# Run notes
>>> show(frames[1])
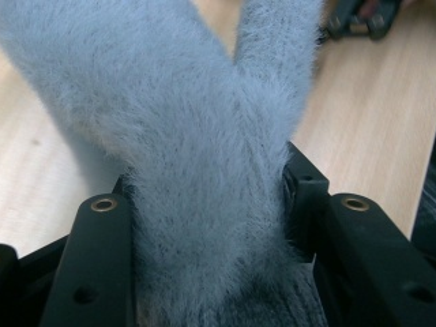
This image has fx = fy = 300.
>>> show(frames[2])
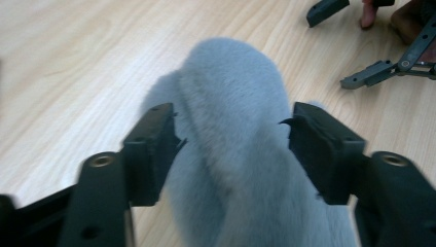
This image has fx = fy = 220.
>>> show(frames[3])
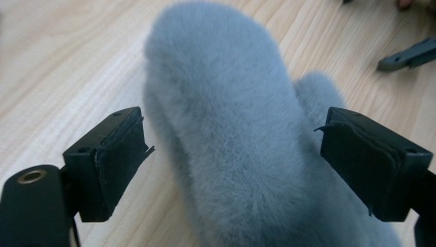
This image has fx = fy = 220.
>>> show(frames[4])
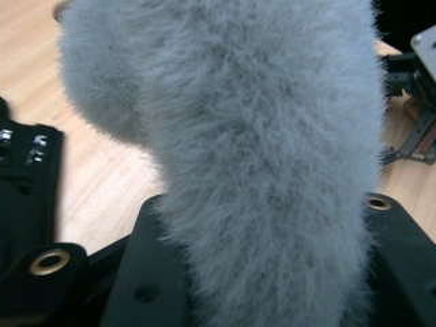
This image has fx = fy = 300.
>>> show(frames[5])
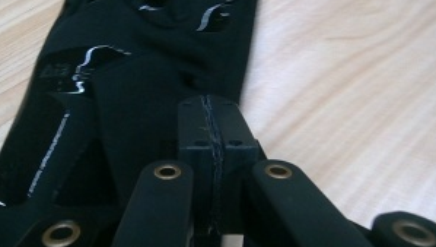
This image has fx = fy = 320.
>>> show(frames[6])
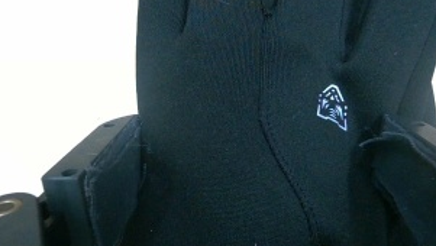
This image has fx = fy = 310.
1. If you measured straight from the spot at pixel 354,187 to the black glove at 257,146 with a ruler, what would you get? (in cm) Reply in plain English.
Just about 3.4 centimeters.
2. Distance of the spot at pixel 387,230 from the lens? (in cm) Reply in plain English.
Approximately 9.5 centimeters.
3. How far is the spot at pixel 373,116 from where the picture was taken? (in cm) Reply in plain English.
10.1 centimeters.
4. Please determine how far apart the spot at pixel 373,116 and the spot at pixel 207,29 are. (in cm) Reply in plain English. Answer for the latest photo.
Approximately 6.1 centimeters.
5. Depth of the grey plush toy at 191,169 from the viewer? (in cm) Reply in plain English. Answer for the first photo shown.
It's roughly 8.8 centimeters from the lens.
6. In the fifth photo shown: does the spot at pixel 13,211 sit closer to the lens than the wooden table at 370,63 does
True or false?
true
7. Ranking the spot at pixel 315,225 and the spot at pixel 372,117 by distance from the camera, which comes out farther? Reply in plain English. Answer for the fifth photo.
I think the spot at pixel 372,117.
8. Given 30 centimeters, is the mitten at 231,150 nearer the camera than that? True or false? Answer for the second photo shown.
true
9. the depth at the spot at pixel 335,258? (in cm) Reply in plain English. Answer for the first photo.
That's 7.4 centimeters.
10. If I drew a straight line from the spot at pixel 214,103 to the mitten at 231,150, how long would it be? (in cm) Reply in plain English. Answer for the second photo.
Roughly 4.0 centimeters.
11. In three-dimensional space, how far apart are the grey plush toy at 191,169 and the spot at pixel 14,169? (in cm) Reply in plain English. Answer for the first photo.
The distance is about 13.7 centimeters.
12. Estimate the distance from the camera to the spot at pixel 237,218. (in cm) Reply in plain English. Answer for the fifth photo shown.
Looks like 8.8 centimeters.
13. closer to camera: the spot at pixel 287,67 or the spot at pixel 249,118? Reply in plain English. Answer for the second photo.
the spot at pixel 249,118
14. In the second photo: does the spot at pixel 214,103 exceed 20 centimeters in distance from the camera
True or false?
false
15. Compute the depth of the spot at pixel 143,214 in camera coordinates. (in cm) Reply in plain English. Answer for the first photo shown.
8.3 centimeters from the camera.
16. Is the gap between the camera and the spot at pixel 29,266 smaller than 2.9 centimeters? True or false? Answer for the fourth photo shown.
false
